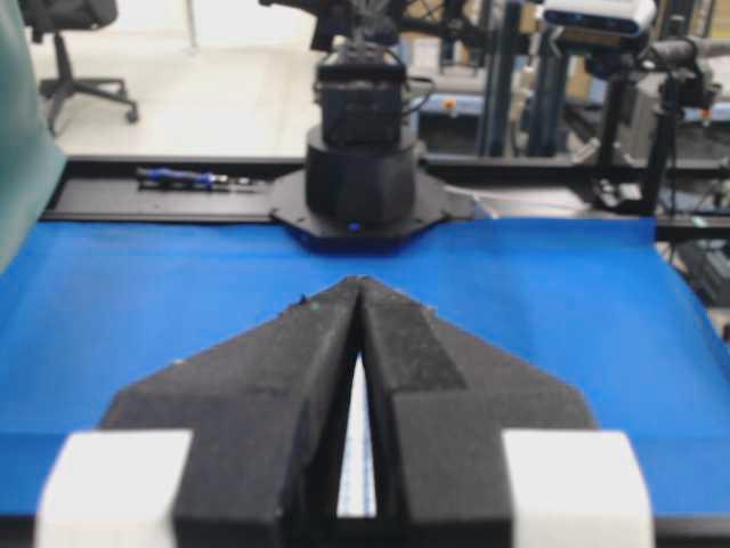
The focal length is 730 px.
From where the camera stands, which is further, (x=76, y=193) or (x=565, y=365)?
(x=76, y=193)

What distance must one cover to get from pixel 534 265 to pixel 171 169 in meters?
0.48

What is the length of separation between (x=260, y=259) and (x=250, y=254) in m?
0.02

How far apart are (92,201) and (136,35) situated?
13.768 feet

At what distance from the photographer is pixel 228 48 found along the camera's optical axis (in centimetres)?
448.1

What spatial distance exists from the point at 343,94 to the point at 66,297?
34.1 cm

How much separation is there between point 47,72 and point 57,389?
13.422 feet

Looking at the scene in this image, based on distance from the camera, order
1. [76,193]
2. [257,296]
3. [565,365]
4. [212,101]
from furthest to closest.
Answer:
[212,101]
[76,193]
[257,296]
[565,365]

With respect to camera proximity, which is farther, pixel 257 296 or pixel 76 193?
pixel 76 193

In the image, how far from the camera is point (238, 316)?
67.6cm

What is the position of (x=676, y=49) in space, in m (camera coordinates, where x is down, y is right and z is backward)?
(-0.245, 0.362, -0.805)

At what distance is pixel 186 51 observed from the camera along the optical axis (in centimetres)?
440.7

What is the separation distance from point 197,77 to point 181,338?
13.416 ft

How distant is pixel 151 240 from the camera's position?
79.6 centimetres

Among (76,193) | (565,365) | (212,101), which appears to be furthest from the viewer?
(212,101)

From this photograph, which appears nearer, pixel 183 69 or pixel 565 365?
pixel 565 365

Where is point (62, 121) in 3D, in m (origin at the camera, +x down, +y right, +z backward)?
(-0.691, -1.354, -3.375)

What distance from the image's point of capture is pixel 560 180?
0.96 m

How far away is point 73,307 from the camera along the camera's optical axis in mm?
682

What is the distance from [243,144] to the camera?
316.2cm

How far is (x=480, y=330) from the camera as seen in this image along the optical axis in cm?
66.0

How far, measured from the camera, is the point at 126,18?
14.683ft

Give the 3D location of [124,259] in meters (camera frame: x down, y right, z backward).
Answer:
(-0.010, -0.239, -0.760)
